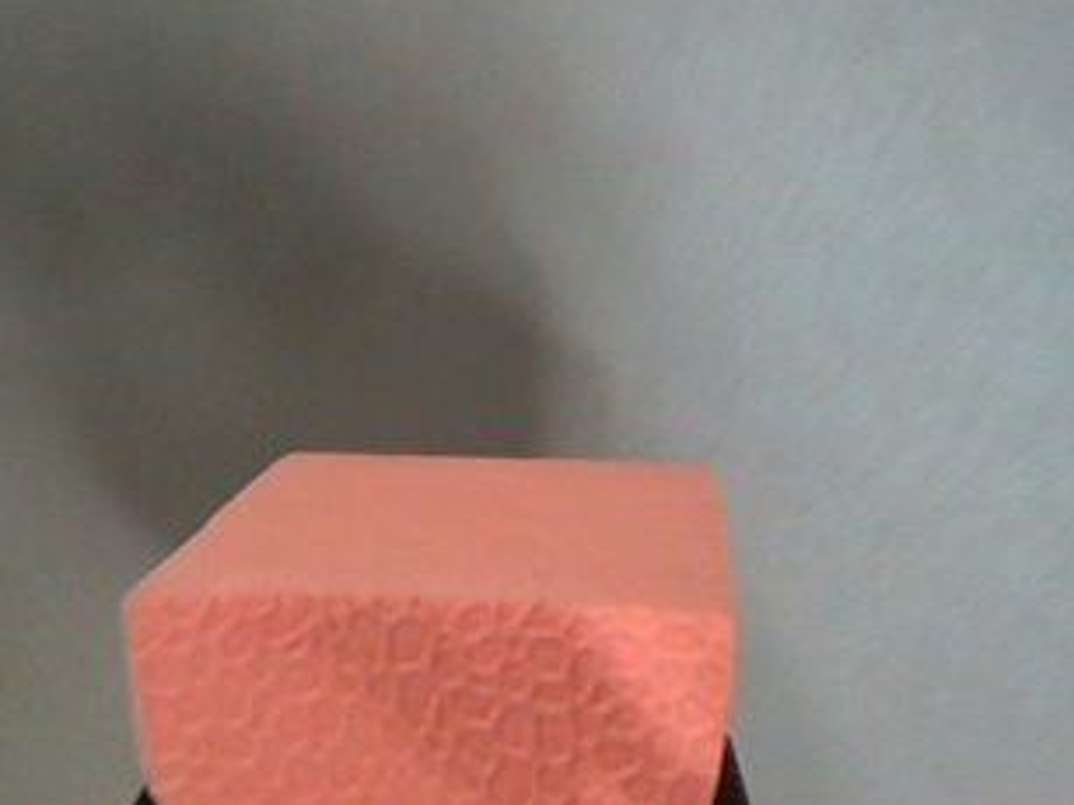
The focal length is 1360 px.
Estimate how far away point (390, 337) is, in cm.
24.8
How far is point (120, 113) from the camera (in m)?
0.244
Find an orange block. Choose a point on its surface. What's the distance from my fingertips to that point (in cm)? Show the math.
Where the fingertips would meet: at (450, 792), depth ~ 16.4 cm
Orange block: at (435, 680), depth ~ 12.5 cm
Ahead = object depth - fingertip depth = 12.5 - 16.4 = -3.9 cm
Right of the fingertips ~ 0.1 cm
Down from the fingertips ~ -2.4 cm
Total distance = sqrt(ahead**2 + right**2 + down**2) = sqrt((-3.9)**2 + 0.1**2 + (-2.4)**2) = 4.6 cm
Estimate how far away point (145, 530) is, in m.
0.254
